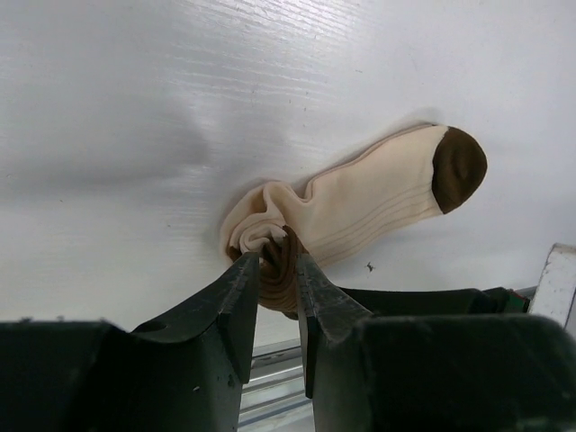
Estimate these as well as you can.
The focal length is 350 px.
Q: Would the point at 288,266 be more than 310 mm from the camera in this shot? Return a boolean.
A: false
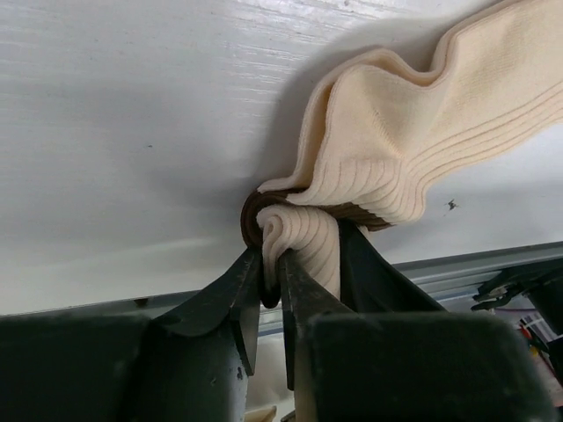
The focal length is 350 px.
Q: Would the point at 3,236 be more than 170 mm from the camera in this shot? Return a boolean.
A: false
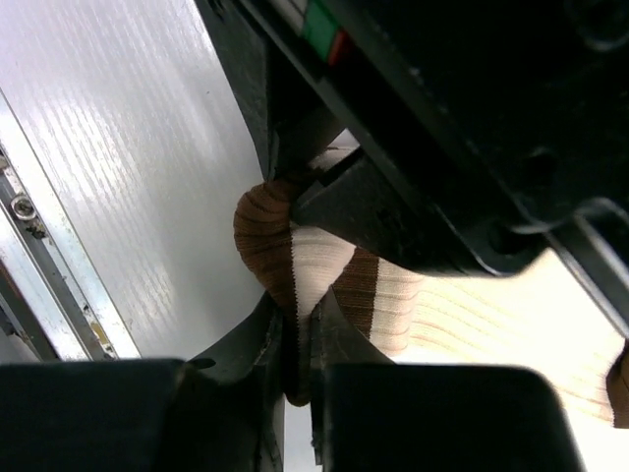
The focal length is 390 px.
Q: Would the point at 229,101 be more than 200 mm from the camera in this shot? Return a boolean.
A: false
